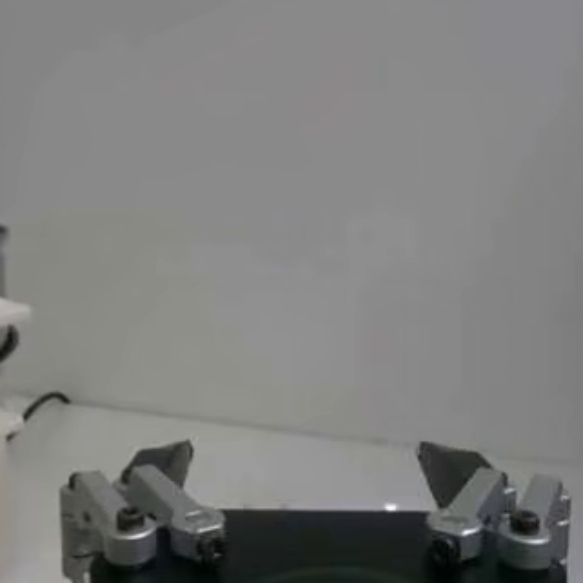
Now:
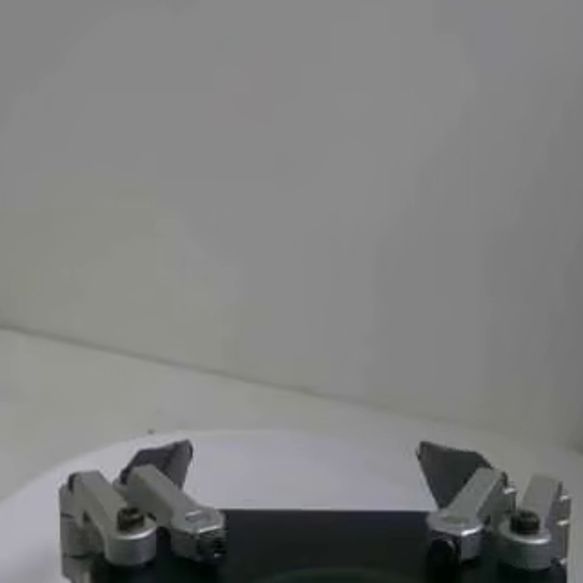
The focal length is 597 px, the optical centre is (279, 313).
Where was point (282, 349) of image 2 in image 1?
[355, 403]
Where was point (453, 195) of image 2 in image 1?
[507, 243]
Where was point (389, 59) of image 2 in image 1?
[432, 122]
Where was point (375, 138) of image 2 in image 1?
[425, 198]
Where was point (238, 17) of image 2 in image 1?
[283, 98]
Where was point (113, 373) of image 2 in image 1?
[199, 442]
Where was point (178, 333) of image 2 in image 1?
[254, 396]
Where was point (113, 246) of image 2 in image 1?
[185, 321]
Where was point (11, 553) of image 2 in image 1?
out of view
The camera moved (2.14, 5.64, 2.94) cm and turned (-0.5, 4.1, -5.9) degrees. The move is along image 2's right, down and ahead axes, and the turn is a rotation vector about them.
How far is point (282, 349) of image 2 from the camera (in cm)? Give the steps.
Match in image 1: (355, 403)
Lens distortion: small
Without the rotation = (355, 403) rotated by (0.5, -4.1, 5.9) degrees = (303, 402)
Disparity in y = 402 - 349 = 53 px
Pixels from centre = 402 - 313 = 89 px
Depth = (focal length * move down - pixels from centre * move ahead) / disparity = (597 * 5.64 - 89 * 2.94) / 53 = (3367.08 - 261.66) / 53 = 3105.42 / 53 = 58.6 cm
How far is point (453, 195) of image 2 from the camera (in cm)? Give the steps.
Match in image 1: (507, 243)
Lens distortion: small
Without the rotation = (507, 243) rotated by (0.5, -4.1, 5.9) degrees = (466, 261)
Disparity in y = 261 - 195 = 66 px
Pixels from centre = 261 - 313 = -52 px
Depth = (focal length * move down - pixels from centre * move ahead) / disparity = (597 * 5.64 - (-52) * 2.94) / 66 = (3367.08 - (-152.88)) / 66 = 3519.96 / 66 = 53.3 cm
